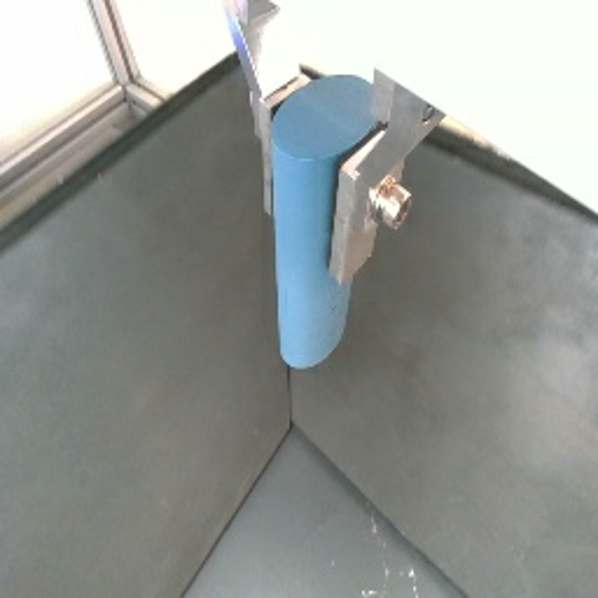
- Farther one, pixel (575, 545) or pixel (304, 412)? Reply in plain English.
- Checking pixel (575, 545) against pixel (304, 412), the farther from the camera turns out to be pixel (304, 412).
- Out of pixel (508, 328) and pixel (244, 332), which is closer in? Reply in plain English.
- Between pixel (508, 328) and pixel (244, 332), the one closer to the camera is pixel (508, 328).
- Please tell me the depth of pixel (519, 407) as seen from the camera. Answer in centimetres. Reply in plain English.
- Pixel (519, 407) sits 23.3cm from the camera.
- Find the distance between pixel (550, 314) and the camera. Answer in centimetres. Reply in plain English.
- The estimated depth of pixel (550, 314) from the camera is 22.5cm.
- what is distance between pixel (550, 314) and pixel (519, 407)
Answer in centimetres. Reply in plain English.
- From pixel (550, 314) to pixel (519, 407) it is 4.8cm.
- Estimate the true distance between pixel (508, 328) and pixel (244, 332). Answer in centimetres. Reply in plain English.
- The straight-line distance between pixel (508, 328) and pixel (244, 332) is 18.9cm.
